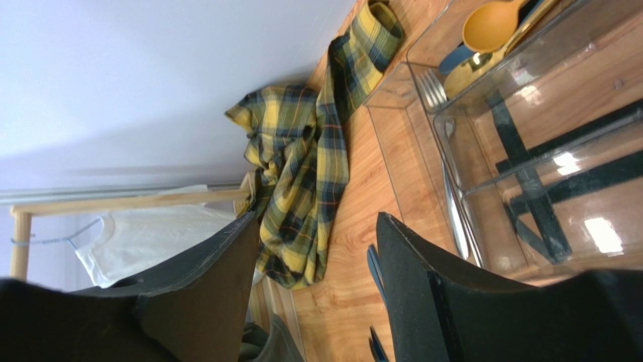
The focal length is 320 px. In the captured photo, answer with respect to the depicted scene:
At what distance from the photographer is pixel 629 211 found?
230 mm

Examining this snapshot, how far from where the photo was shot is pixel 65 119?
24.55 inches

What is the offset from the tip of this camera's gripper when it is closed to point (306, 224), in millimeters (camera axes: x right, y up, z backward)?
(-21, -71, -483)

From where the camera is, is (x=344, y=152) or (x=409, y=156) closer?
(x=409, y=156)

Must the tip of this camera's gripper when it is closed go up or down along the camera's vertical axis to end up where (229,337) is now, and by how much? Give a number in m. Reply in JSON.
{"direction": "down", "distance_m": 0.032}

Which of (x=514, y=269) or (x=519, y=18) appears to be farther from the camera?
(x=514, y=269)

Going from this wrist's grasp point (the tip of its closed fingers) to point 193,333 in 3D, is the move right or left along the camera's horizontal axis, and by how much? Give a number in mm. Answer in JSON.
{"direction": "left", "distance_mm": 28}

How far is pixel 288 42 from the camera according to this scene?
1.848 ft

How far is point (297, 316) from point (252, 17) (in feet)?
2.11

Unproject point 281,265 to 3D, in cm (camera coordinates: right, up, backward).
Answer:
(-8.0, -19.2, -72.9)

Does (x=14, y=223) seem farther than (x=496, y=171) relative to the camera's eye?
Yes

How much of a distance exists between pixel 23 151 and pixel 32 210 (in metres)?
0.16

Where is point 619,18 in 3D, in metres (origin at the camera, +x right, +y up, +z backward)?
(0.216, 0.115, -0.230)

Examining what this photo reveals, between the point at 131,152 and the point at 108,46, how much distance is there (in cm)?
35.5

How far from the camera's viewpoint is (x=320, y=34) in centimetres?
55.9

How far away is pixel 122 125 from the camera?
26.83 inches

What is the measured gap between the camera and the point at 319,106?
541 mm

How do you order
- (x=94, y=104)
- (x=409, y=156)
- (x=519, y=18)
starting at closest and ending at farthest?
(x=519, y=18)
(x=409, y=156)
(x=94, y=104)

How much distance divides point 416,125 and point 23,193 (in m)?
1.01

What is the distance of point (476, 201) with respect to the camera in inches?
13.31

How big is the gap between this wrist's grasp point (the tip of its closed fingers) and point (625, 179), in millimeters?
237

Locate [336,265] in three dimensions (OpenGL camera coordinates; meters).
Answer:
(0.036, -0.158, -0.602)

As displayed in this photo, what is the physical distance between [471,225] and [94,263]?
0.73 m

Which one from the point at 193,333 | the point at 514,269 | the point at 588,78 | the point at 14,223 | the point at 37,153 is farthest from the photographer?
the point at 14,223

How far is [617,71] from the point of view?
0.761ft

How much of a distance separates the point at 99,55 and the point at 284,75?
0.31 m

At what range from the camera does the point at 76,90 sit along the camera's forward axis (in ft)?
1.83
